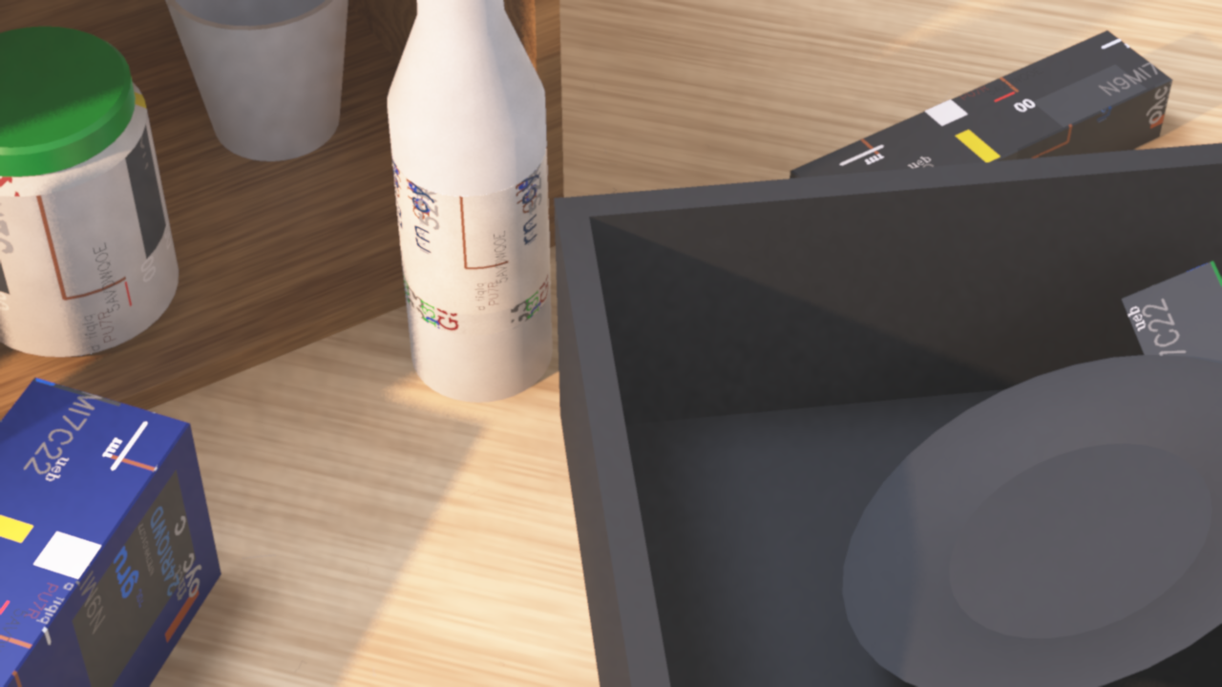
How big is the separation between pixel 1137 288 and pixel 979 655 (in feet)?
0.703

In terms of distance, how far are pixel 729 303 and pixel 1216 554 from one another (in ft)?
0.729

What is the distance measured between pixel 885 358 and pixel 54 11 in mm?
421

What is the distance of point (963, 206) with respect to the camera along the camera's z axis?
0.828m

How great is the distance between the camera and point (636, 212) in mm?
809

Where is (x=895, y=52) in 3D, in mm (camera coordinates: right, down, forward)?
(140, -144, 1069)

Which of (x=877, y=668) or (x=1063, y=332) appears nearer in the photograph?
(x=877, y=668)

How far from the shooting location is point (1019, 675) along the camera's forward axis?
70.5cm

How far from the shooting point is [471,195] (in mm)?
823

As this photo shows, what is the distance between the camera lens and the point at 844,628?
2.690 ft

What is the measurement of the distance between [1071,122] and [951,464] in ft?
0.771

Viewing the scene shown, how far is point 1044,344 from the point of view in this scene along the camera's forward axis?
0.889 meters

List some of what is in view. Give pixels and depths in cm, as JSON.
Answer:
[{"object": "plate", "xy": [1049, 531], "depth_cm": 76.5}]

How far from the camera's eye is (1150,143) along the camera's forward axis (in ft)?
3.349

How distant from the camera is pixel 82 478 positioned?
2.492ft

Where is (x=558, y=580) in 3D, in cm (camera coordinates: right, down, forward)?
(-2.0, 9.2, 84.0)

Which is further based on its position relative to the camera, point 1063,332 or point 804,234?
point 1063,332

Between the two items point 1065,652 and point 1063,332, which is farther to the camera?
point 1063,332
